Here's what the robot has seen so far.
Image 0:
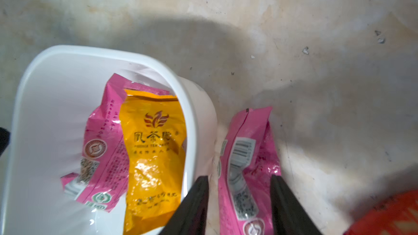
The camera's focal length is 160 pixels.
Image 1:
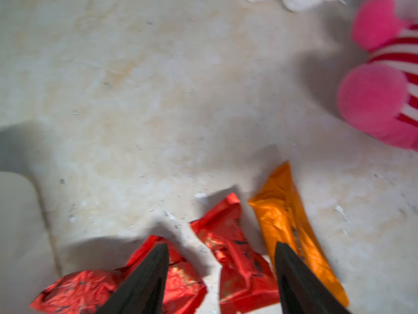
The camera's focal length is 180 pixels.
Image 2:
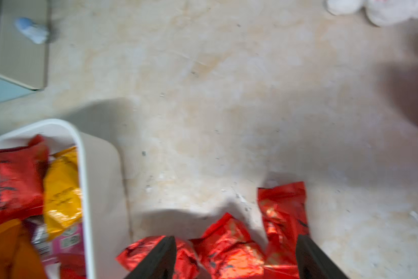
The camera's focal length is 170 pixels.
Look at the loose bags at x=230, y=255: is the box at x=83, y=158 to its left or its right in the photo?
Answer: left
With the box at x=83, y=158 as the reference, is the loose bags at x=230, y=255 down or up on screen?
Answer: down
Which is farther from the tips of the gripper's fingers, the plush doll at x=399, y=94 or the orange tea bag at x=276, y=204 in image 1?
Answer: the plush doll
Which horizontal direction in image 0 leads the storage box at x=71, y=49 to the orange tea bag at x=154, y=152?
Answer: right
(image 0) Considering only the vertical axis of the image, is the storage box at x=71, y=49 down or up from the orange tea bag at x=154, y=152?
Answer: up
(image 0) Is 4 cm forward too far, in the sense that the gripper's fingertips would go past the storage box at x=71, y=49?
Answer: no
